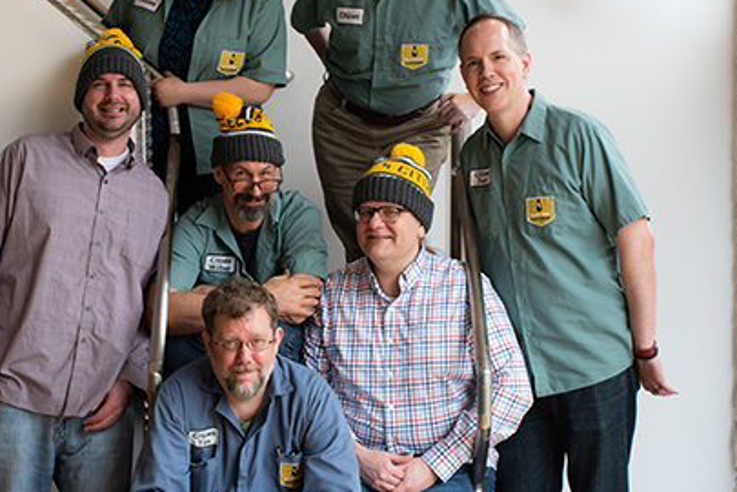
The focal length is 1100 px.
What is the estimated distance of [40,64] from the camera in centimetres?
317

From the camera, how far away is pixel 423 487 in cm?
280

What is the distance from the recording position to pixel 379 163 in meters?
2.91

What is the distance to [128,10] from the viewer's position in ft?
10.7

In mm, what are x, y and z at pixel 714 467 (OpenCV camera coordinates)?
(1323, 850, 4268)

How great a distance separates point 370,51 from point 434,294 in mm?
804

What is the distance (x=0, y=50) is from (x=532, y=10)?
1.99 metres

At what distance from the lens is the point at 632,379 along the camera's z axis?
2.99 m

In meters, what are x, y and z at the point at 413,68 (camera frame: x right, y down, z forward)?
(0.13, -0.51, 3.25)

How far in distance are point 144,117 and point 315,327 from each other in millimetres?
820

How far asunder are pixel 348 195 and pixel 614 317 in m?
0.89

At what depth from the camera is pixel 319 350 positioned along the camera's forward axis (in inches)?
115

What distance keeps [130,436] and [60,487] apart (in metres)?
0.24

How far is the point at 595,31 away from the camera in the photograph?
4.22 m

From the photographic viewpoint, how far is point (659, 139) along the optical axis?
4.24 m

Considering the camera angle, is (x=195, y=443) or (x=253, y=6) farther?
(x=253, y=6)

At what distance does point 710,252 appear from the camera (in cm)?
427

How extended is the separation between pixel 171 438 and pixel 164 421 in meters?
0.04

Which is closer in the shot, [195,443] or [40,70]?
[195,443]

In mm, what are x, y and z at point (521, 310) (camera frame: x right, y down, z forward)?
(407, 174, 2973)
